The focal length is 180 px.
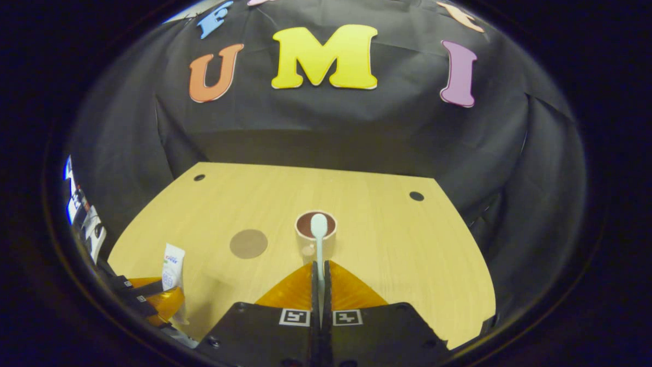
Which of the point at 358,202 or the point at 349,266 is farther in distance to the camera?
the point at 358,202

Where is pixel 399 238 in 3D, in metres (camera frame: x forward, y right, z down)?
(0.368, 0.175, 0.146)

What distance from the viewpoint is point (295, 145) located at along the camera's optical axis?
607 millimetres

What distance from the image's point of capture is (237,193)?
499mm

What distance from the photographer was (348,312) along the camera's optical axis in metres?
0.062

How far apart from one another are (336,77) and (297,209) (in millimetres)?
468

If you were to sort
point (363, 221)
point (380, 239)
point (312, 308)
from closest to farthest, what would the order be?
point (312, 308)
point (380, 239)
point (363, 221)

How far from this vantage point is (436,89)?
0.396 meters

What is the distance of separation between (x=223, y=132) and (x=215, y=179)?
0.222 meters

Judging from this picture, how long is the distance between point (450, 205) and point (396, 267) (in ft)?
1.095

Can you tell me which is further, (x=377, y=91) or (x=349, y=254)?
(x=377, y=91)

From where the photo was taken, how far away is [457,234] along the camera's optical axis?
1.177ft

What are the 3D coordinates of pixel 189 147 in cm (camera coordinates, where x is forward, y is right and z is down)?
(65.7, -67.7, -21.0)

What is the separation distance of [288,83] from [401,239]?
0.624m

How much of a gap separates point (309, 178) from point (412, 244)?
397 mm

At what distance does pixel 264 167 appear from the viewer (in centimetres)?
65.5

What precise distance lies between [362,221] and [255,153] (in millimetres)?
496

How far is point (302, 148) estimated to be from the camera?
0.611 metres

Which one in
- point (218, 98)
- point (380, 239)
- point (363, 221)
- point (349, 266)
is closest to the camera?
point (349, 266)

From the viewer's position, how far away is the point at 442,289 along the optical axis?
0.229 metres

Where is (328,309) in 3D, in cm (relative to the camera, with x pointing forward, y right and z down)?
(7.0, 0.2, 7.6)

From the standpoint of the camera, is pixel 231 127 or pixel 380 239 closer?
pixel 380 239

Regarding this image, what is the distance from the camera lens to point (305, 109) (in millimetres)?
529
